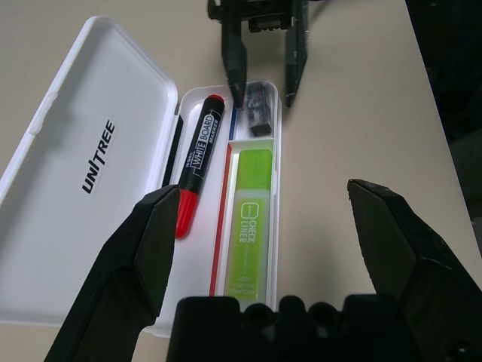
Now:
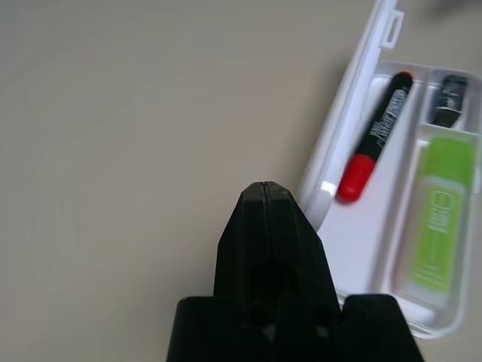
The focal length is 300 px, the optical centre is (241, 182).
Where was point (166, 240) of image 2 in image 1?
[19, 330]
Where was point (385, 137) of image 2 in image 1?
[200, 165]
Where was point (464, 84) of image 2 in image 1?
[262, 89]
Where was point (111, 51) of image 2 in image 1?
out of view
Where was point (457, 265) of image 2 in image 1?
[269, 267]
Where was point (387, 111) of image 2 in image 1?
[199, 139]
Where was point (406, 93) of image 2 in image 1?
[214, 115]
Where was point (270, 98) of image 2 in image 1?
hidden
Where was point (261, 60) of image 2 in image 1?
hidden
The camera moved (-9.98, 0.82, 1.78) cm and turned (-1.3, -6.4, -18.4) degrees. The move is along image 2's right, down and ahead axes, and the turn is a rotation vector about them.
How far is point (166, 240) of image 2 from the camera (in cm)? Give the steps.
Match in image 1: (19, 330)
Lens distortion: small
With the camera's turn undone = (19, 330) rotated by (1.3, 6.4, 18.4) degrees = (38, 245)
Disparity in x = 38 - 166 = -128 px
Pixels from centre = 38 - 241 = -203 px
Depth = (focal length · move right - pixels from centre · move ahead) / disparity = (300 · (-9.98) - (-203) · 1.78) / (-128) = (-2994 - (-361.34)) / (-128) = -2632.66 / (-128) = 20.6 cm
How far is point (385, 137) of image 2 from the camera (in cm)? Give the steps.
Match in image 1: (200, 165)
Lens distortion: small
With the camera's turn undone = (200, 165) rotated by (1.3, 6.4, 18.4) degrees = (242, 152)
Disparity in x = 242 - 385 = -143 px
Pixels from centre = 242 - 241 = 1 px
Depth = (focal length · move right - pixels from centre · move ahead) / disparity = (300 · (-9.98) - 1 · 1.78) / (-143) = (-2994 - 1.78) / (-143) = -2995.78 / (-143) = 20.9 cm
